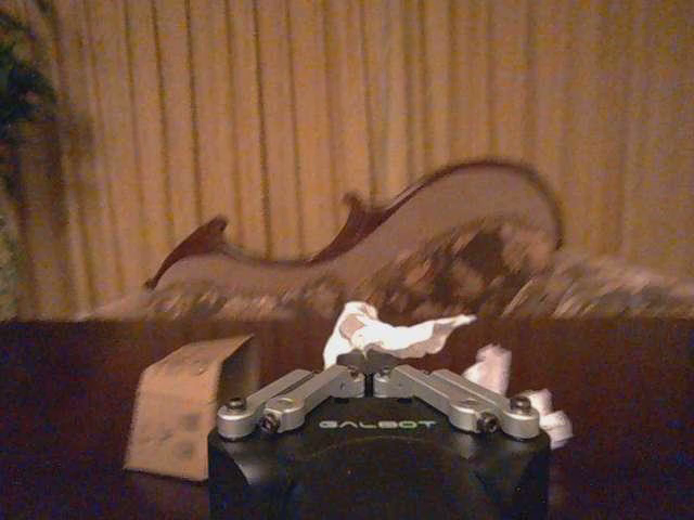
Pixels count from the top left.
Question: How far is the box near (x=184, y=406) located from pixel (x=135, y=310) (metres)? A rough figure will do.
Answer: 1.5

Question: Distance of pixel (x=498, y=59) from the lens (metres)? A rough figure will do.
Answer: 2.0

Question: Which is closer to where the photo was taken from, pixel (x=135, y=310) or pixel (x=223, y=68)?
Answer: pixel (x=135, y=310)

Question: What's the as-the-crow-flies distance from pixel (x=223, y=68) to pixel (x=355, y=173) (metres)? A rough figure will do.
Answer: 0.9

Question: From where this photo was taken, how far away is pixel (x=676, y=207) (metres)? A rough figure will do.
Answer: 2.1

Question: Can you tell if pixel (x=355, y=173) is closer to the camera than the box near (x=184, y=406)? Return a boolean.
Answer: False

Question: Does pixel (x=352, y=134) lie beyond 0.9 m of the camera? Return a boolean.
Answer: True

